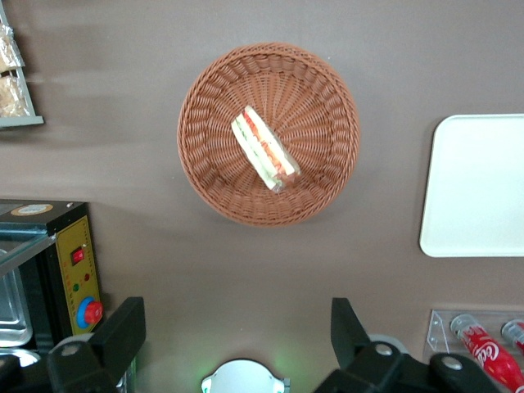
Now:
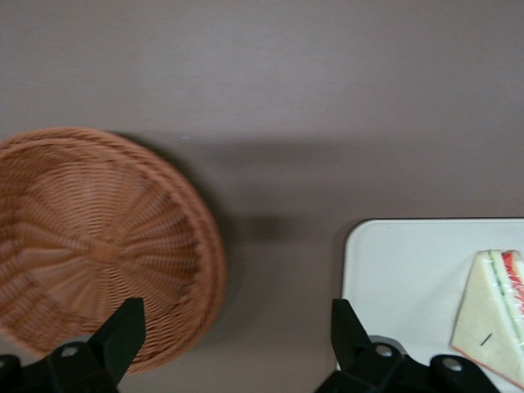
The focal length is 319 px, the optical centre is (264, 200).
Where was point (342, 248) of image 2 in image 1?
[431, 138]
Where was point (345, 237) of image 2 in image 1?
[433, 130]
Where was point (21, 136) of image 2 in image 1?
[240, 48]
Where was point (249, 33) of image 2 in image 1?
out of view
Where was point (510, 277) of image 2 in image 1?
out of view
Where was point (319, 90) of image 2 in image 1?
[423, 23]
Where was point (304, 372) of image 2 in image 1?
[395, 237]
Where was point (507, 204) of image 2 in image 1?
out of view
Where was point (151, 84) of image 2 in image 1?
[311, 20]
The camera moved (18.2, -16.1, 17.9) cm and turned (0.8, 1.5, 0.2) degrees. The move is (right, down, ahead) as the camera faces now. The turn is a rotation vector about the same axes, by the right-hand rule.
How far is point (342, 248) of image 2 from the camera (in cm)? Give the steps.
Match in image 1: (431, 138)
Lens distortion: small
With the camera's turn undone = (431, 138) rotated by (-0.8, -1.5, -0.2) degrees = (420, 143)
Parallax in y = 143 - 248 = -105 px
Pixels from centre = 143 - 200 = -57 px
Depth = (focal length * move down - pixels from centre * move ahead) / parallax = (319 * (-16.1) - (-57) * 17.9) / (-105) = (-5135.9 - (-1020.3)) / (-105) = -4115.6 / (-105) = 39.2 cm
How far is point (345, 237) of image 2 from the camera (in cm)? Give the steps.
Match in image 1: (433, 130)
Lens distortion: small
With the camera's turn undone = (433, 130) rotated by (-0.8, -1.5, -0.2) degrees = (422, 135)
Parallax in y = 135 - 237 = -102 px
Pixels from centre = 135 - 200 = -65 px
Depth = (focal length * move down - pixels from centre * move ahead) / parallax = (319 * (-16.1) - (-65) * 17.9) / (-102) = (-5135.9 - (-1163.5)) / (-102) = -3972.4 / (-102) = 38.9 cm
